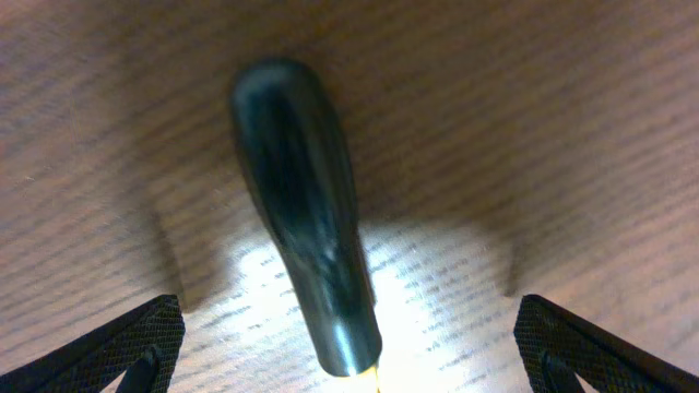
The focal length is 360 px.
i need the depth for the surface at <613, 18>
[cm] ~8cm
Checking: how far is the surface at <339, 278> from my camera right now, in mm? ~83mm
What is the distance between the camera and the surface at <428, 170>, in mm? ~88mm
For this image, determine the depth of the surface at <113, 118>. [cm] ~8cm
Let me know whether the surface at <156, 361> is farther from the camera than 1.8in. yes
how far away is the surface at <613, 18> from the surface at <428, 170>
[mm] ~52mm
